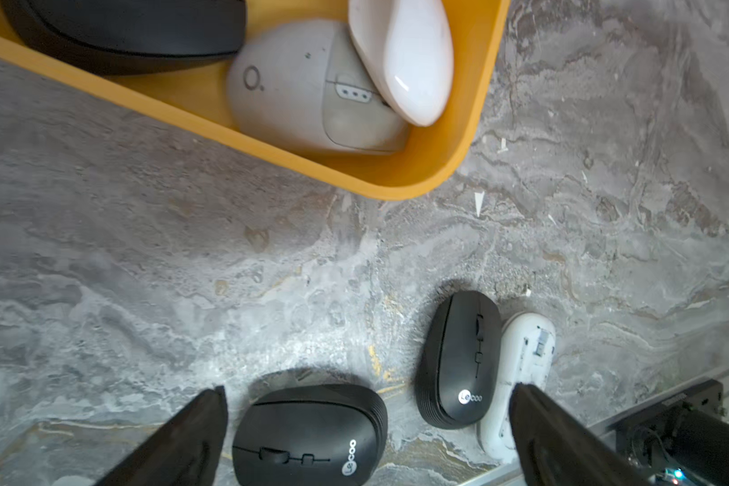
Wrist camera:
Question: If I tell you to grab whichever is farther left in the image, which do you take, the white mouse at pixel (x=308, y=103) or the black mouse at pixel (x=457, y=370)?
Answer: the white mouse

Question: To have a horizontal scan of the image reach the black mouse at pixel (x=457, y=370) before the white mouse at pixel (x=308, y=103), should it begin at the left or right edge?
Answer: right

